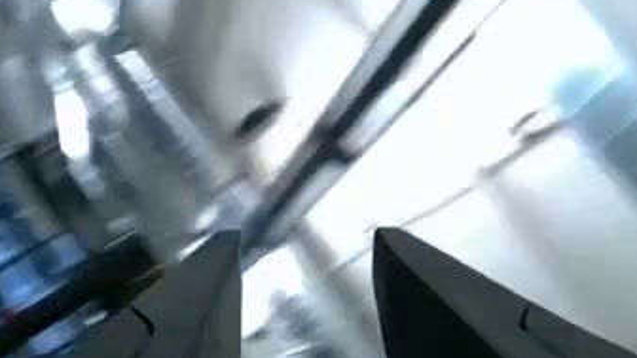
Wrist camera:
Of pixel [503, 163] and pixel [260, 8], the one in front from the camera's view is pixel [503, 163].
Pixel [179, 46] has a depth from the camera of 12.7 ft.
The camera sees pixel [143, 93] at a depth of 13.9 ft.
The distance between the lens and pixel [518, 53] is 6.8 ft.
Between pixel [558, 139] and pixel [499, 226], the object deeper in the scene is pixel [499, 226].
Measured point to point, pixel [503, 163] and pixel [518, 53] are 1.6 ft apart.
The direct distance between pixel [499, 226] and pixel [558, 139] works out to 1.8 ft.
